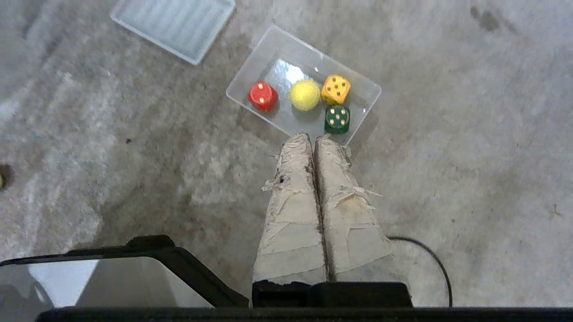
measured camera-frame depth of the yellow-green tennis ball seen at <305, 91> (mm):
592
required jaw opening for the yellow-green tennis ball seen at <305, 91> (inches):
2.4
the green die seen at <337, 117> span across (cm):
4.9
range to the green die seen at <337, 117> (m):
0.583
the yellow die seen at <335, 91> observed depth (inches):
23.3
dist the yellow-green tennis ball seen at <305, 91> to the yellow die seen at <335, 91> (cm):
6.1
